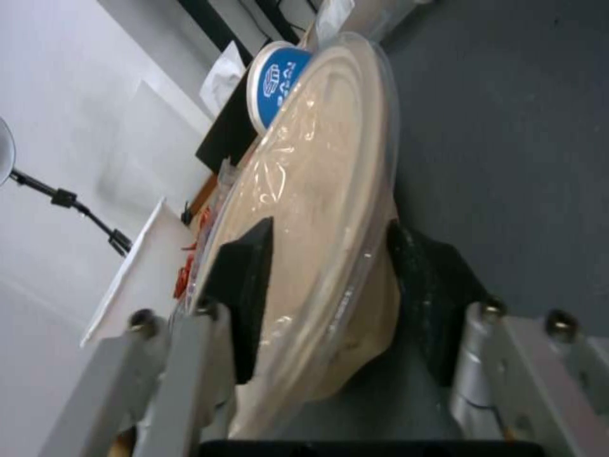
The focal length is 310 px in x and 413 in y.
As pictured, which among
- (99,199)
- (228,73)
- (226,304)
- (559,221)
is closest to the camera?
(226,304)

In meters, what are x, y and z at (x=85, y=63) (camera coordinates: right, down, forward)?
(-0.499, -0.283, 0.695)

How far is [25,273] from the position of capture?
1040 mm

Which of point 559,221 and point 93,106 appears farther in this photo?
point 93,106

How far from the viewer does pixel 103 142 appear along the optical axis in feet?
2.602

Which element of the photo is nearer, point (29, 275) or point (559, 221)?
point (559, 221)

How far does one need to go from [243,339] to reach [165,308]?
1.510ft

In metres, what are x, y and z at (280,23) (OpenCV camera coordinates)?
(-0.099, -0.635, 1.259)

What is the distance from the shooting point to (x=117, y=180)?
84.9cm

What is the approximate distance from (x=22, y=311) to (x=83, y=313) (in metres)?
0.170

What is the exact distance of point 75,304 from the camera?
3.667ft

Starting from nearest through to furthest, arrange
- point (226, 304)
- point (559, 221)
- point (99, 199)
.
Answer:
1. point (226, 304)
2. point (559, 221)
3. point (99, 199)

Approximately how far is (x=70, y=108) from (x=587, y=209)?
0.957m

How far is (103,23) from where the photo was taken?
0.654m

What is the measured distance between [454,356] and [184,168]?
2.587 feet

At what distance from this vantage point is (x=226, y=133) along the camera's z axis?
2.101 feet

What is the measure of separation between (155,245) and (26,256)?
851 mm

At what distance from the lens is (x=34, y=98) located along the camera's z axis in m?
0.738

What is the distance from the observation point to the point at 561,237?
10.8 centimetres

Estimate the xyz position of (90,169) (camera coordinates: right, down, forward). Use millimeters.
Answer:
(-588, -122, 836)

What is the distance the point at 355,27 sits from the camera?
0.978ft

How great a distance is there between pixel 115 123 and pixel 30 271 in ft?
2.017

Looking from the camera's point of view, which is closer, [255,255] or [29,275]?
[255,255]
